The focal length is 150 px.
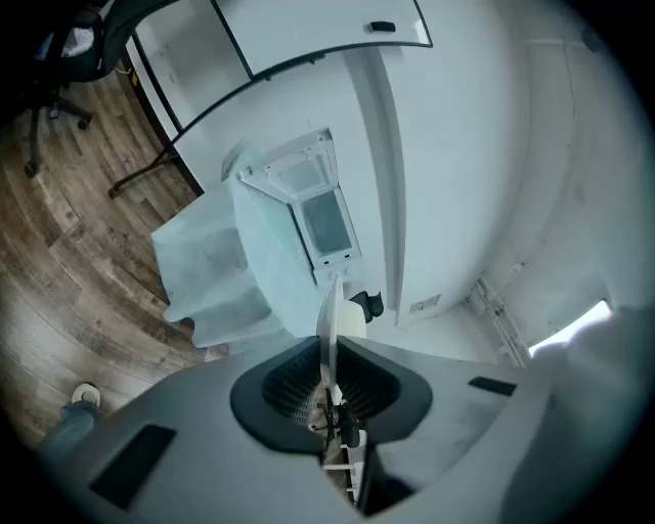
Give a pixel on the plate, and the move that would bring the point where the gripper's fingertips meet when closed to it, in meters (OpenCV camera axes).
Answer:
[330,312], offset (-0.006, -0.017, -0.004)

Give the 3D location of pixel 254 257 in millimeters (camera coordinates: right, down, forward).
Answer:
(-170, -10, 340)

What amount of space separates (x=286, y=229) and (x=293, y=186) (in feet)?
0.556

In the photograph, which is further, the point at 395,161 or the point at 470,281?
the point at 470,281

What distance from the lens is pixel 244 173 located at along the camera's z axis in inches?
13.23

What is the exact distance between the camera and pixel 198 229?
31.3cm

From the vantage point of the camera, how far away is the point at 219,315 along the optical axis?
1.217ft

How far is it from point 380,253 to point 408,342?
218.9 centimetres

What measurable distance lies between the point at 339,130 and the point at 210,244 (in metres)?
1.021

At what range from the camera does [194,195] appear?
95.1 cm

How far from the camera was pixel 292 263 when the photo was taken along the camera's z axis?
55.9 centimetres

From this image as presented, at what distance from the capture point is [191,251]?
0.326 metres

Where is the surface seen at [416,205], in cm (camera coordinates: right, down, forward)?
(70.2, -44.7, 108.6)

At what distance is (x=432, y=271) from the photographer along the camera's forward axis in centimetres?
169.5

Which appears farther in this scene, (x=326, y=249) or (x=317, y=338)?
(x=326, y=249)

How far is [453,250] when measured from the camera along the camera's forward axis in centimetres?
150.4

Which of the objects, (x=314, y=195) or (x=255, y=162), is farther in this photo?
(x=314, y=195)

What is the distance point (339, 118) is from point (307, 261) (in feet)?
3.040
